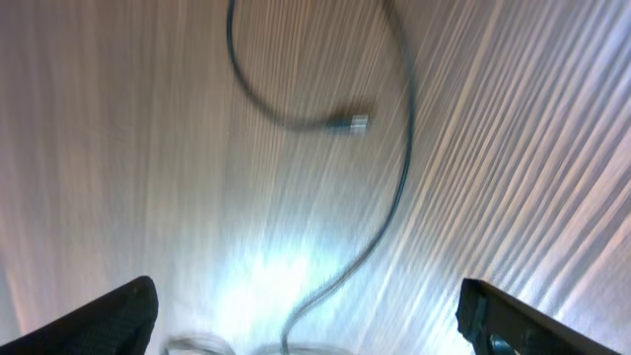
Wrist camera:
Query: Distance from camera to the surface at <199, 302> minus distance to the surface at <264, 254>: what is it, in centimeters? Digits only.
Result: 5.0
Query: How far off is the surface at <264, 254> from the surface at <207, 128>, in centimeters? Digits only.
Result: 13.6
Query: How far from the camera would you say the surface at <603, 35> is, in centimeters? Digits only.
Result: 19.7
Query: depth from camera for the surface at <207, 128>
I need it in centimeters. Digits only.
Result: 29.1
Query: Give the depth of the surface at <356, 292> relative to the camera. I need it in centimeters. Digits only.
Result: 31.3
Query: The surface at <262, 338> is how far from the surface at <603, 35>, in centimeters? Digits only.
Result: 40.3
Query: Judging from the image, how far is the surface at <356, 292> from the surface at <325, 133>, in centimeters? Digits only.
Result: 16.0
